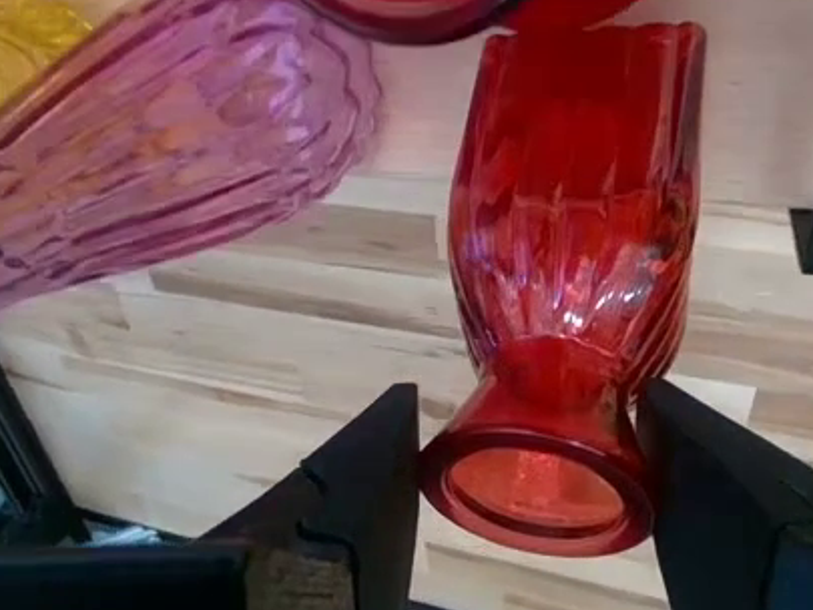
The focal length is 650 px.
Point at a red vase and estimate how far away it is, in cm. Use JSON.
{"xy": [577, 181], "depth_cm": 10.3}
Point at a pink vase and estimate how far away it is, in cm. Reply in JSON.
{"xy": [193, 127], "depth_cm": 14.0}
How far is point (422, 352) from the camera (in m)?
0.442
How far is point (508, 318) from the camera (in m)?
0.098
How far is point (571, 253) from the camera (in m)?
0.099
